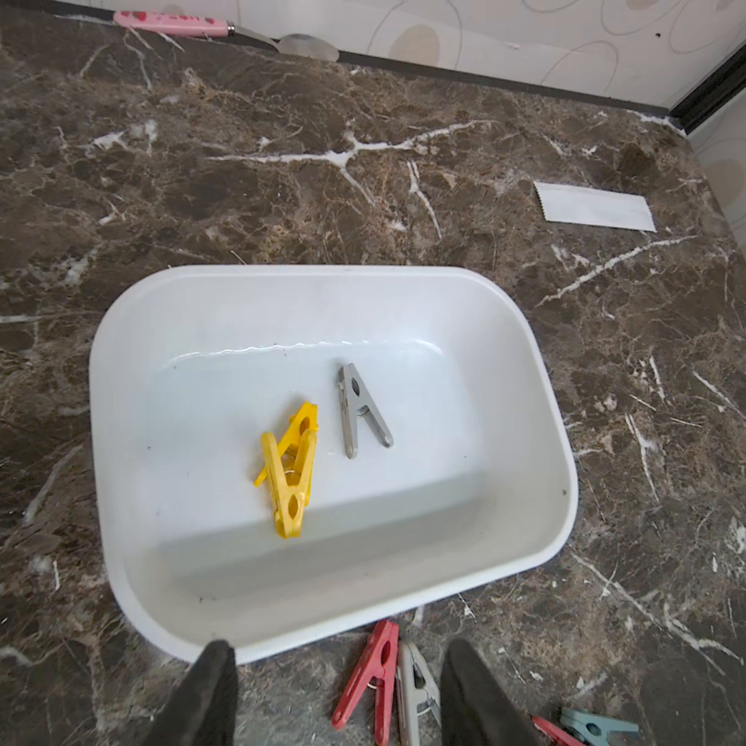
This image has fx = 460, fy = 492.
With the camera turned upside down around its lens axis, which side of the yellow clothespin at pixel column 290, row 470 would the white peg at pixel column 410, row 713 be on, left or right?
left

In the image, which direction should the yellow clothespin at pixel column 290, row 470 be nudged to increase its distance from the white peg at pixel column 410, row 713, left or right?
left

